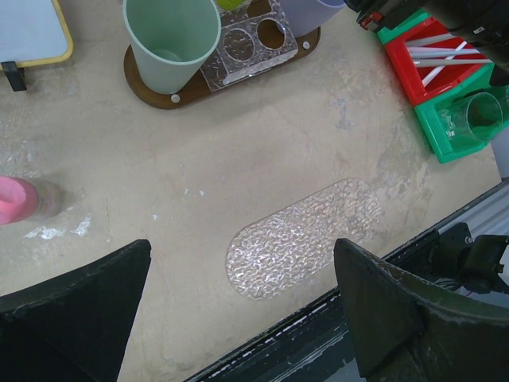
what's the side-to-side gap from the fingers to the mint-green plastic cup at <176, 33>
Report lengths in cm.
left: 8.7
How far does the arm still need to advance before the fingertips are even with the mint-green plastic cup at <176, 33> (cm)? Leave out the unit.
30.2
